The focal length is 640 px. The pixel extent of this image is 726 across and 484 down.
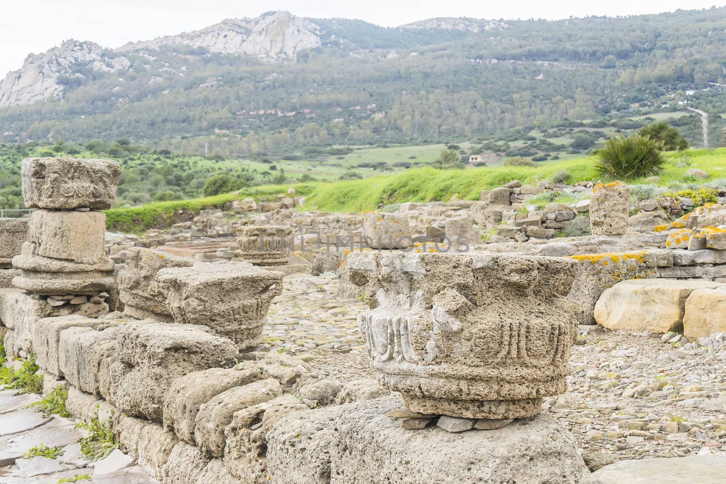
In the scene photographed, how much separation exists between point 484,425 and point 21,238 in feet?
24.7

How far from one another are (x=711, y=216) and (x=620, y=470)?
804 centimetres

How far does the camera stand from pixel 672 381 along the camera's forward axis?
146 inches

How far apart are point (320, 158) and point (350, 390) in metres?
67.8

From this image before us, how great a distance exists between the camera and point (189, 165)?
49.6m

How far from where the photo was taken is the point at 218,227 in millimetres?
24031

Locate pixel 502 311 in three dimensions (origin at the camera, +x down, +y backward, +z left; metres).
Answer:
(0.24, -2.22, -0.49)

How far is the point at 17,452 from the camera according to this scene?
4.57 m

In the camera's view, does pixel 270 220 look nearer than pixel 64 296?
No

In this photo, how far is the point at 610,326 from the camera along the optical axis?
214 inches

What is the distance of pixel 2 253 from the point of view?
8.05m

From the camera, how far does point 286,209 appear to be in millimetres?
27188

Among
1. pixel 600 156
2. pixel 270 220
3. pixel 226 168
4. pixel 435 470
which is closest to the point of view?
pixel 435 470

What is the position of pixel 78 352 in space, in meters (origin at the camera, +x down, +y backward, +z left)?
(0.92, -5.29, 2.36)

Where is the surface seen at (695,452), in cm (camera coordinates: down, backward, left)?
(81, -245, -128)

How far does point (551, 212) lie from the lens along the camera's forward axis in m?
13.1

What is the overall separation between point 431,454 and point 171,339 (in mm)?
2452

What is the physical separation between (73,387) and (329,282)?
534cm

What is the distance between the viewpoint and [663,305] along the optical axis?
501 cm

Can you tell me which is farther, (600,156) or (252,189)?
(252,189)

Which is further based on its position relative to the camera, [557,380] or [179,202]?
[179,202]

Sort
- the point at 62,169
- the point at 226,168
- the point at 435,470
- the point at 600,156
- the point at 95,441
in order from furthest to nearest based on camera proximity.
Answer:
1. the point at 226,168
2. the point at 600,156
3. the point at 62,169
4. the point at 95,441
5. the point at 435,470

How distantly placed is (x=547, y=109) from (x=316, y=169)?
38289 mm
